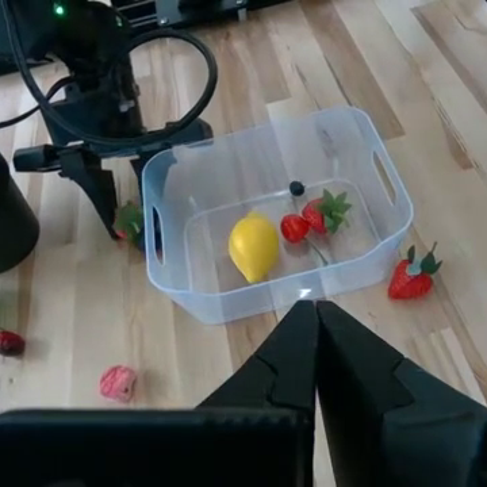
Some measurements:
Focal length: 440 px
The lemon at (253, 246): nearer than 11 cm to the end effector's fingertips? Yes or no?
No
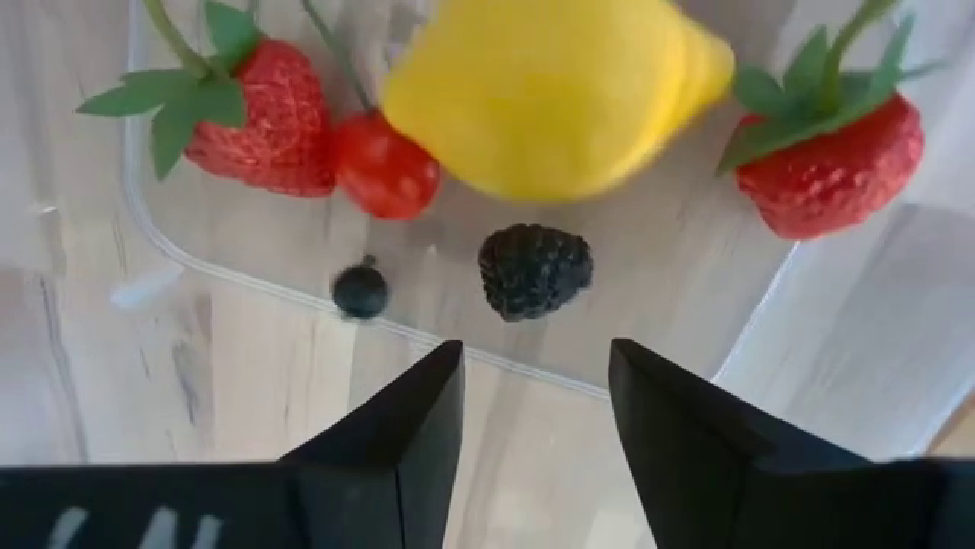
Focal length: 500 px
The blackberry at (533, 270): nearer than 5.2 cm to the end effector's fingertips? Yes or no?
Yes
